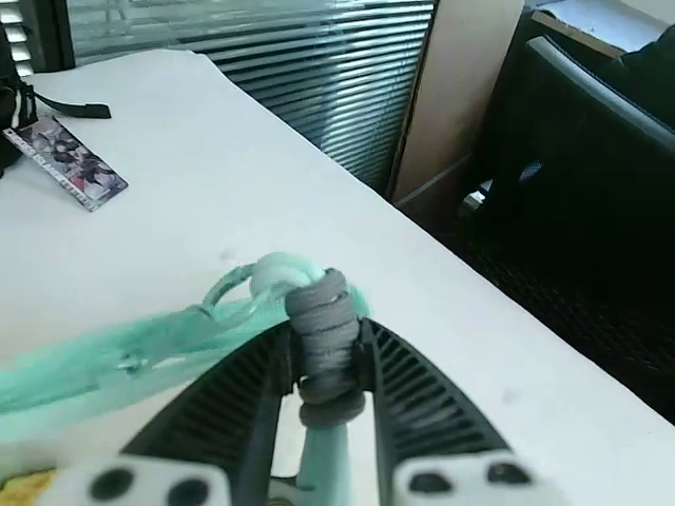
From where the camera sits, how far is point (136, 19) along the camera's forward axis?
2.089ft

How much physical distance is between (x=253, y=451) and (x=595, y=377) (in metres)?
0.453

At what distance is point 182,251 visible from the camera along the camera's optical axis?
44.4cm

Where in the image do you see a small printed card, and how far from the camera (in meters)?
(70, 157), 0.465 meters

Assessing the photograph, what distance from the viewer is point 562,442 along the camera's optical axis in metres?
0.398

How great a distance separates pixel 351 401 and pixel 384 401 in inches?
1.22

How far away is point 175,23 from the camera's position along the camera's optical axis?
0.681m

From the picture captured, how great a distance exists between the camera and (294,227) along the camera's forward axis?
0.505 m

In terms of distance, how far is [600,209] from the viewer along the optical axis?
659 millimetres

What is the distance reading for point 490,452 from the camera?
87 mm

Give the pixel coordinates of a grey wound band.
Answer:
[322, 336]

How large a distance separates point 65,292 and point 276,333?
33.3 cm

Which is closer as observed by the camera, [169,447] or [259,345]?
[169,447]

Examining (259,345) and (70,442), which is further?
(70,442)

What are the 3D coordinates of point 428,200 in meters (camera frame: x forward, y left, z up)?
(1.459, -0.245, 0.162)

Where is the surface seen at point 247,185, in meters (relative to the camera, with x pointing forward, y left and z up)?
(0.532, 0.114, 0.077)

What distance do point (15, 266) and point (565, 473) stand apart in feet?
1.553

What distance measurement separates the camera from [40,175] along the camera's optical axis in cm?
46.0

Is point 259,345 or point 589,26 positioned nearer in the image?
point 259,345
